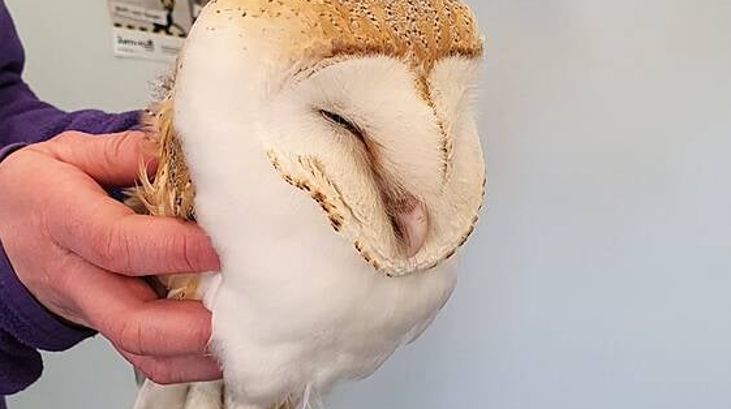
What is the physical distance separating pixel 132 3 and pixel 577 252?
537mm

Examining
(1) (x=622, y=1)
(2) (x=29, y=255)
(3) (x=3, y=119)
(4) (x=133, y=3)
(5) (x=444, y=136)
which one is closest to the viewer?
(5) (x=444, y=136)

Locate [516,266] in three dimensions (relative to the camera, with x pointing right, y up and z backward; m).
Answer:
(0.15, -0.06, -1.00)

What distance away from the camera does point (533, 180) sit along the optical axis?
3.18 feet

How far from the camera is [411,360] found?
108 cm

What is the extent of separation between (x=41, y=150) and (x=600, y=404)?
66cm

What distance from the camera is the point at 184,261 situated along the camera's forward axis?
462mm

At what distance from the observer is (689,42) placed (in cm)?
89

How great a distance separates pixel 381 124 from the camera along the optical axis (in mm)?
421

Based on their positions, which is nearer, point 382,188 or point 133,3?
point 382,188

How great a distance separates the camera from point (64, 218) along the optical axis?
49cm

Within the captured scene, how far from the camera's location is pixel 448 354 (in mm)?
1064

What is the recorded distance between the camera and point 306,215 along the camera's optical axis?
1.43ft

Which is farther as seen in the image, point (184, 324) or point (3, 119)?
point (3, 119)

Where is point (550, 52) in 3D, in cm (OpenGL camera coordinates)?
(17, 14, -94)

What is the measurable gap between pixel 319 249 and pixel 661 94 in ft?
1.86

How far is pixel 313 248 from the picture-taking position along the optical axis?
44 centimetres

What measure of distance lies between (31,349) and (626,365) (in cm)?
61

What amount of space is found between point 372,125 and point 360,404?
29.3 inches

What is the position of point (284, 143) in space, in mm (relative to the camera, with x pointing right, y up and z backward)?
(-34, 26, -421)

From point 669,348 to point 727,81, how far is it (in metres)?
0.26

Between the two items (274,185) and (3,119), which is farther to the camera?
(3,119)

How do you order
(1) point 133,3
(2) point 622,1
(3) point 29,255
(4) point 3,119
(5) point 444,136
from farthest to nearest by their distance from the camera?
(1) point 133,3
(2) point 622,1
(4) point 3,119
(3) point 29,255
(5) point 444,136
